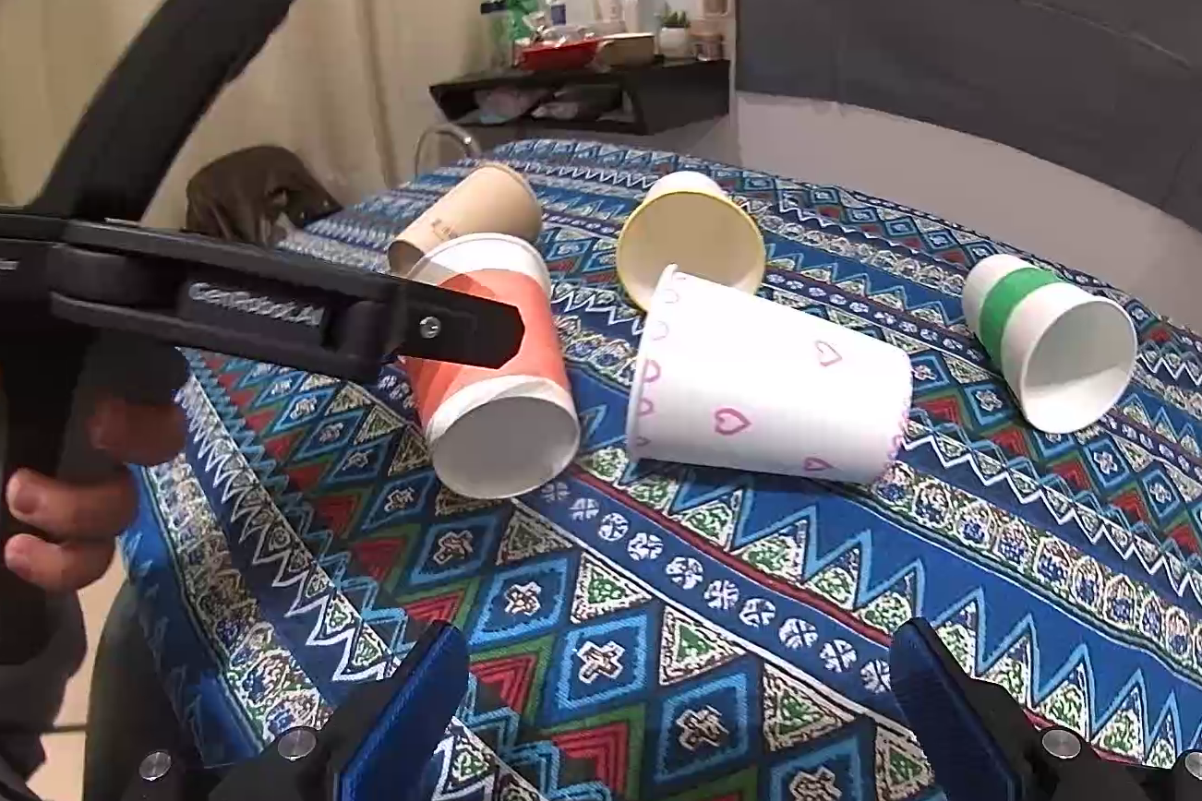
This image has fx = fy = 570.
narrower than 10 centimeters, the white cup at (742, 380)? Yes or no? Yes.
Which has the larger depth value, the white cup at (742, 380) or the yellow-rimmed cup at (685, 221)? The yellow-rimmed cup is more distant.
